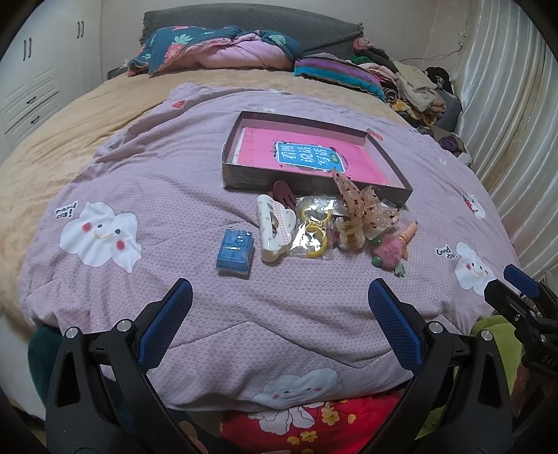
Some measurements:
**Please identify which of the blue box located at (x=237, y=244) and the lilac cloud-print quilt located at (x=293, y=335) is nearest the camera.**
The lilac cloud-print quilt.

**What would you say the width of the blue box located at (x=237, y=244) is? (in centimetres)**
3.2 centimetres.

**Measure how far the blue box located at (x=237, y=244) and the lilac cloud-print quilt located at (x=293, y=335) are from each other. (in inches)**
4.0 inches.

